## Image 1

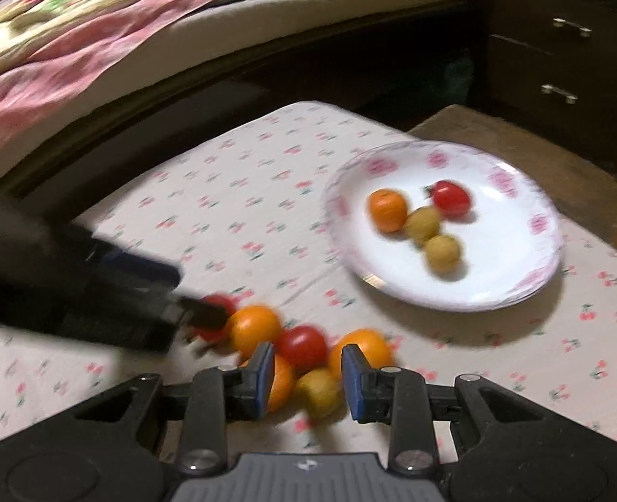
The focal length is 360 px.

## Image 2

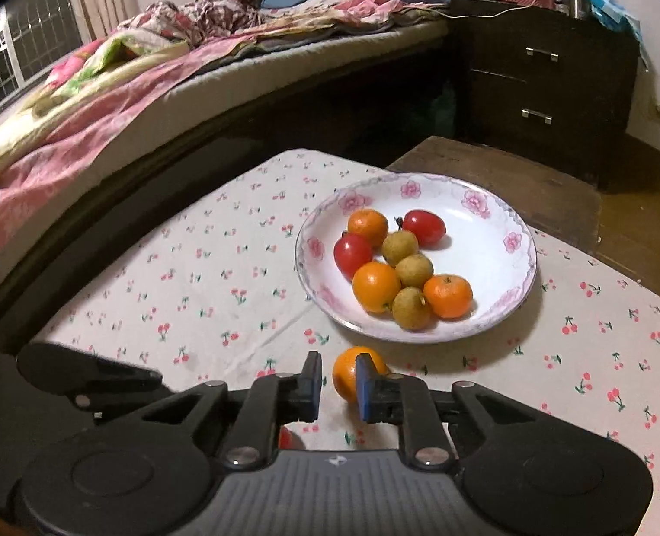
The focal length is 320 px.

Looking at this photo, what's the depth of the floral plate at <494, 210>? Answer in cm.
25.3

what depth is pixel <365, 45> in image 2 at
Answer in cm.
52.7

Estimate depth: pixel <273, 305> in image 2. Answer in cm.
25.4

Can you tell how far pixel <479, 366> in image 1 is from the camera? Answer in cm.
20.2

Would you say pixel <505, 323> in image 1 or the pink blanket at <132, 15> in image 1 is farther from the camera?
pink blanket at <132, 15> in image 1

